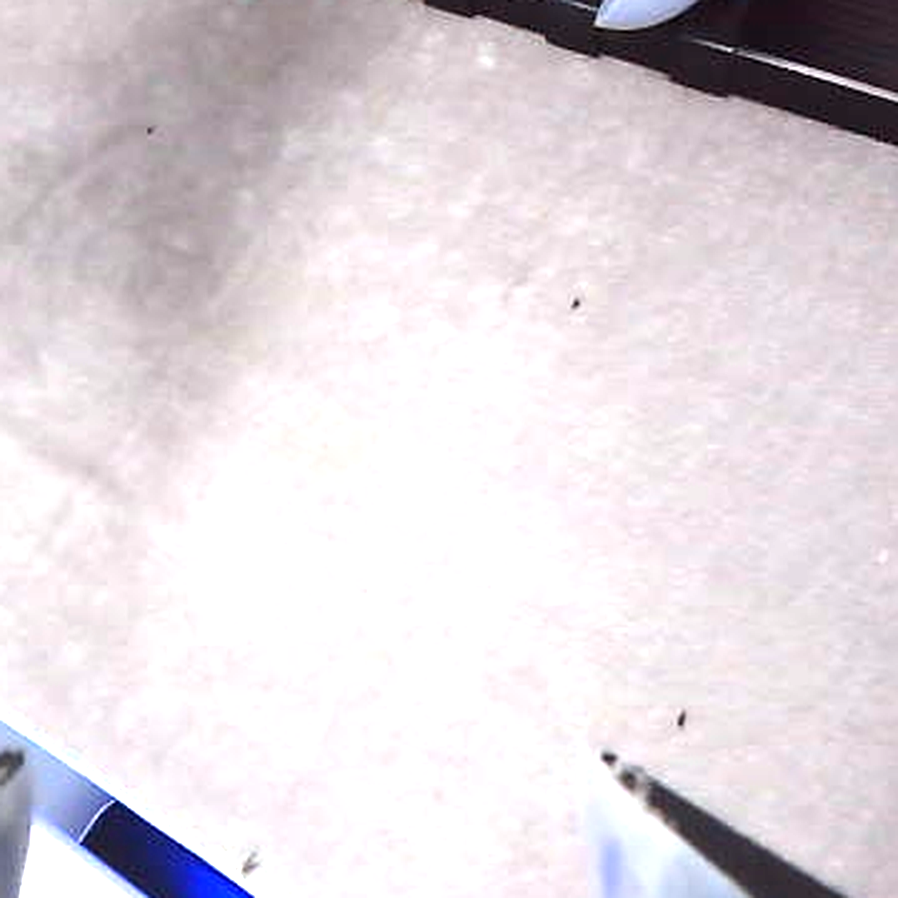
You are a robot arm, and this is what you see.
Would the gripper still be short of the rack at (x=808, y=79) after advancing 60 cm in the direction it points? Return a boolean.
false
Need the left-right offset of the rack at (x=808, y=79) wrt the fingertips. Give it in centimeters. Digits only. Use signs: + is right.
18.0
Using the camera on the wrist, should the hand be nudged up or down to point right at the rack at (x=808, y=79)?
up
